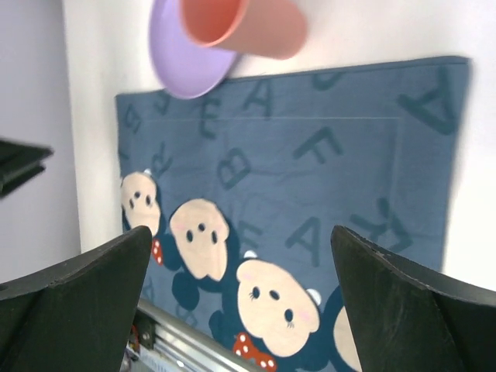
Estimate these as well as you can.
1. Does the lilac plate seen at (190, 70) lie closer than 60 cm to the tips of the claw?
Yes.
